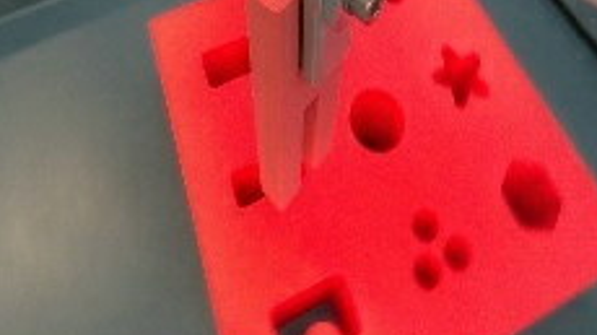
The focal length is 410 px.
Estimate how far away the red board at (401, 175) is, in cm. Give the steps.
Real size: about 23.0 cm
Edges: (201, 250), (553, 119)
Size in the image = sqrt((553 - 201)^2 + (250 - 119)^2) = 376 px
Distance = focal length * real size / size in the image = 410 * 23.0 / 376 = 25.1 cm
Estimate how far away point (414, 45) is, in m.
0.283
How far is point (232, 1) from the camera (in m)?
0.297
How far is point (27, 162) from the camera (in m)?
0.299
